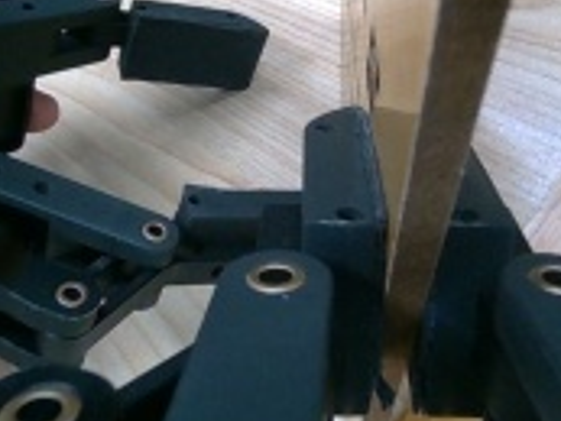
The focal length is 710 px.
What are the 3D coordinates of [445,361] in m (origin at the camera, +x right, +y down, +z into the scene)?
(0.019, 0.017, 0.082)

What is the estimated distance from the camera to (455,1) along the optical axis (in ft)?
0.161

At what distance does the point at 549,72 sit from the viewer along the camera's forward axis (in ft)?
0.595

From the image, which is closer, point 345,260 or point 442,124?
point 442,124

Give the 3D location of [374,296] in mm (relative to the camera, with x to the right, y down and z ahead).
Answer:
(11, 10, 82)

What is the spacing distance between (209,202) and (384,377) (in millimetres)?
70

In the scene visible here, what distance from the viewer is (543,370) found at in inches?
2.54

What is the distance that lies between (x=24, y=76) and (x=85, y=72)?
7.7cm

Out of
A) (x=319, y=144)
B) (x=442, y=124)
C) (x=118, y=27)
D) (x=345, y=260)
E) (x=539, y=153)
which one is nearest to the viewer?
(x=442, y=124)

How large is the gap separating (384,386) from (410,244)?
0.97 inches

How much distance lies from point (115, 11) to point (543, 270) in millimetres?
150

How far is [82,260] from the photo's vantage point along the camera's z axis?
0.141 meters

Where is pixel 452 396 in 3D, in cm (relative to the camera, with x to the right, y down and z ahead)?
(2.0, 2.2, 8.3)

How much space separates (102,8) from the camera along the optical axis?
0.186 meters

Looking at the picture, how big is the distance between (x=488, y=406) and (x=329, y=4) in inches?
6.74

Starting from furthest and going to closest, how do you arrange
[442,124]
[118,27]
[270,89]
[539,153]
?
[270,89], [118,27], [539,153], [442,124]

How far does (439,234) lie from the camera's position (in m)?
0.070

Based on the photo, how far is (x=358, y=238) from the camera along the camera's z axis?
3.19 inches

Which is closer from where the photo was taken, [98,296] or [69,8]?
[98,296]

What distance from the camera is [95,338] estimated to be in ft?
0.449

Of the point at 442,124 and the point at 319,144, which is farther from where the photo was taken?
the point at 319,144

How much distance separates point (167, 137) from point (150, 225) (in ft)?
0.280

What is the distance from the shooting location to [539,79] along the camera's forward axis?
0.181 m
